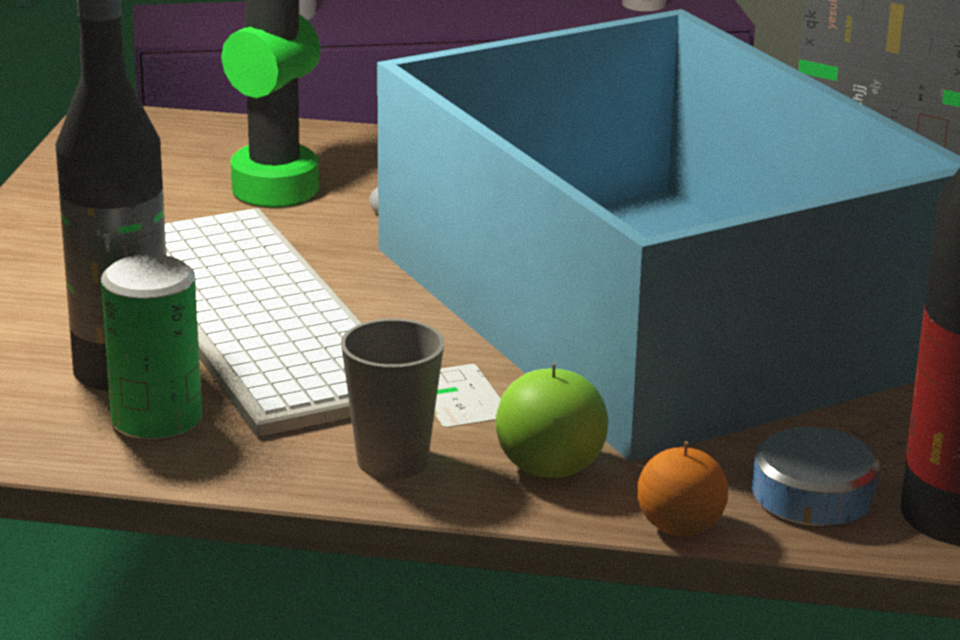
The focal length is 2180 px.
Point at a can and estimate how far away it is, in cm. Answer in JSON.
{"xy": [815, 477], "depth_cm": 147.7}
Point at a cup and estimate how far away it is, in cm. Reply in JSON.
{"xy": [392, 393], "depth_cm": 149.2}
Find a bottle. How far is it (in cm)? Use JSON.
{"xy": [104, 184], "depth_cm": 156.3}
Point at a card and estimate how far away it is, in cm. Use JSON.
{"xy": [465, 397], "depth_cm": 163.8}
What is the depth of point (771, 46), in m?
4.316
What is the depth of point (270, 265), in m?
1.800
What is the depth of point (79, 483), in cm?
152.1
